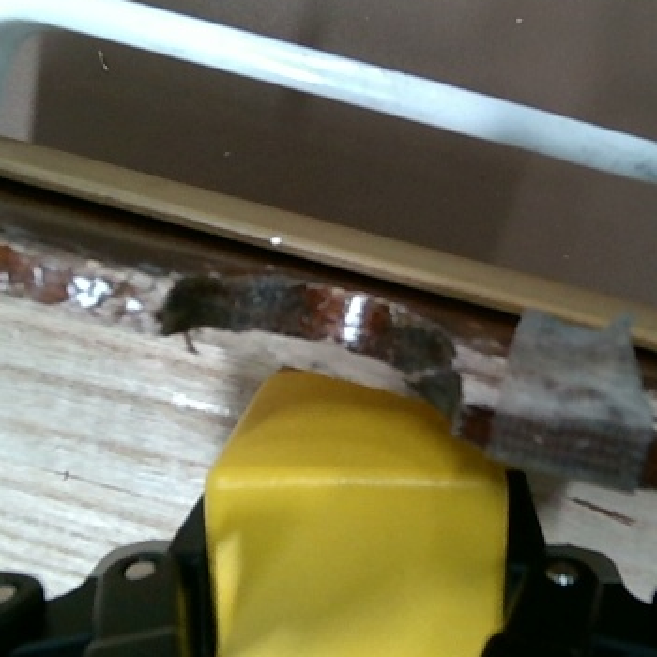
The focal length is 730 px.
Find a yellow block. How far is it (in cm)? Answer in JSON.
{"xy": [357, 522], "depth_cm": 12.1}
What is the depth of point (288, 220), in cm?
13.7
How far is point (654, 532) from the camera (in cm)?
17.0
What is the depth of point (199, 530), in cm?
12.9
